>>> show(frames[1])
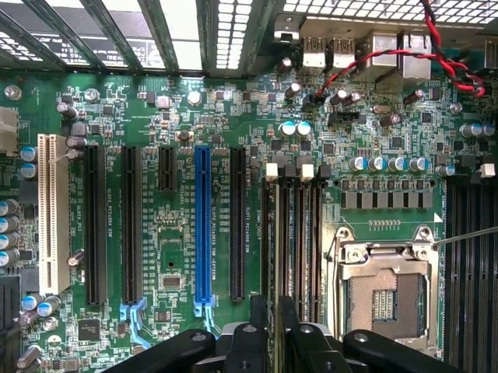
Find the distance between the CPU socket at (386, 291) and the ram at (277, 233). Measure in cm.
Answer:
8.4 centimetres
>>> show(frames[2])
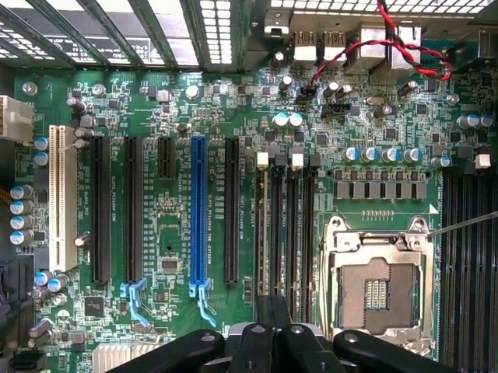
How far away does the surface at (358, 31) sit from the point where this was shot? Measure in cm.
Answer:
17.3 centimetres
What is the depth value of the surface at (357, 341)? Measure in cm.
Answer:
9.2 centimetres
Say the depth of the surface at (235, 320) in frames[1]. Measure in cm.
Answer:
18.8 centimetres
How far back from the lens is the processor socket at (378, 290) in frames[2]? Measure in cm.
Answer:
20.0 centimetres
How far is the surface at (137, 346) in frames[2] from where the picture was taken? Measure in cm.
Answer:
19.2 centimetres
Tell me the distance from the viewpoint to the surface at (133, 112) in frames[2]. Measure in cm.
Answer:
19.3 centimetres
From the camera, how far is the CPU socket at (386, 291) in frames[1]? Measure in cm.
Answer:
19.7 centimetres
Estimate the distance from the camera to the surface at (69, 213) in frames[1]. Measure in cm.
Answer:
17.5 centimetres
